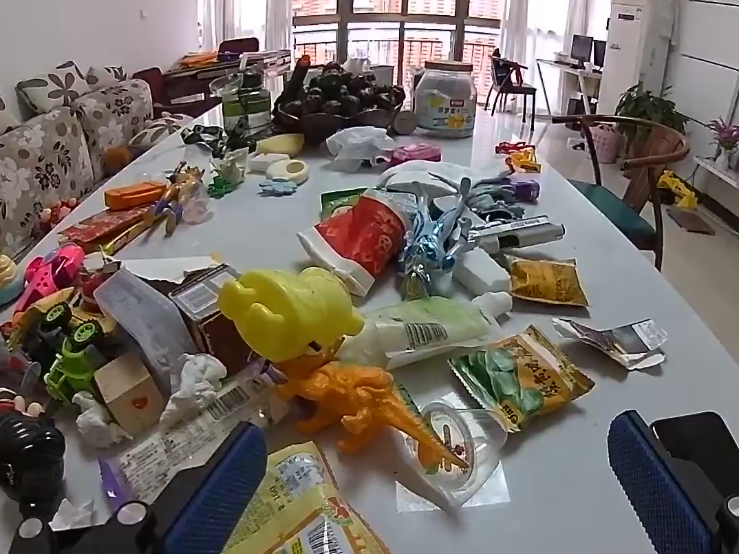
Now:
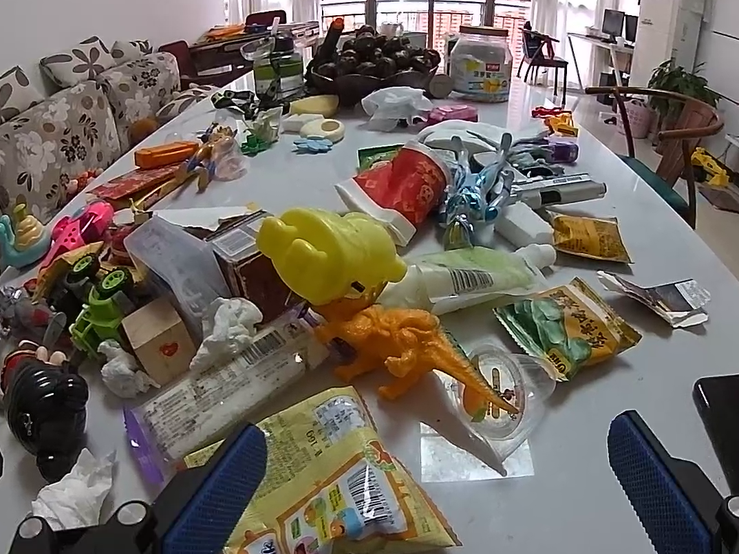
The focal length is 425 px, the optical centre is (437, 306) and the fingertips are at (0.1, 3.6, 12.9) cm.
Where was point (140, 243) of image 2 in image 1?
[109, 297]
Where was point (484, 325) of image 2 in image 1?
[439, 377]
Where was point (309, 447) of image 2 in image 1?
[272, 501]
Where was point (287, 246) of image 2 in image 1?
[246, 309]
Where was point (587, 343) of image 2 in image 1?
[540, 393]
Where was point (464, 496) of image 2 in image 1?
[419, 545]
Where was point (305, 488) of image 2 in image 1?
[270, 540]
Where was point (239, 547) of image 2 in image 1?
out of view
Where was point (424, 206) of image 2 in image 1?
[382, 256]
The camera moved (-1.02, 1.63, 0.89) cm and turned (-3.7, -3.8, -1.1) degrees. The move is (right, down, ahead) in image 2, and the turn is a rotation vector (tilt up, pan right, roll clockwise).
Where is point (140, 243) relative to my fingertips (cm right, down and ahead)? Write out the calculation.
Match in image 1: (109, 297)
Lens distortion: too large to triangulate
Depth ≈ 22.3 cm
Right of the camera ≈ -19.2 cm
Down from the camera ≈ -4.1 cm
Offset = (right, down, depth) − fingertips = (-19.2, -4.1, 22.3) − (0.1, 3.6, 12.9) = (-19.3, -7.7, 9.4) cm
Between the fingers? no
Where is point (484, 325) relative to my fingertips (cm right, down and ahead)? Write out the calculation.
Match in image 1: (439, 377)
Lens distortion: small
Corrected for the turn = (439, 377) rotated by (3.7, 3.8, 1.1) degrees = (466, 349)
Shift in y = 349 − 325 = 24 px
Pixels from centre = 349 − 306 = 43 px
Depth = (focal length × move down − pixels from centre × move ahead) ÷ shift = (425 × 1.63 − 43 × 0.89) ÷ 24 = (692.75 − 38.27) ÷ 24 = 654.48 ÷ 24 = 27.3 cm
Right of the camera = (x − centre x) × depth ÷ focal length = (484 − 437) × 27.3 ÷ 425 = 3.0 cm
Down from the camera = (y − centre y) × depth ÷ focal length = (325 − 306) × 27.3 ÷ 425 = 1.2 cm
Offset = (right, down, depth) − fingertips = (3.0, 1.2, 27.3) − (0.1, 3.6, 12.9) = (2.9, -2.4, 14.4) cm
Between the fingers? no
